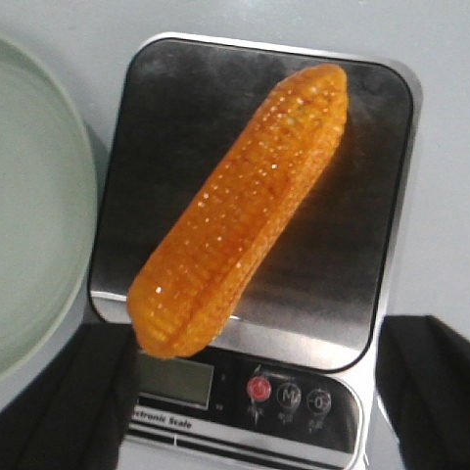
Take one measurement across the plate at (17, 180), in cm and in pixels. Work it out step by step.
Physical size: about 16.5 cm
Opposite edges: (16, 46), (16, 366)
Apparent size = 366 - 46 = 320 px
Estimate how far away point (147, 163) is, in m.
0.232
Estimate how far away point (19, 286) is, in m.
0.273
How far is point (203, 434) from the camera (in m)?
0.239
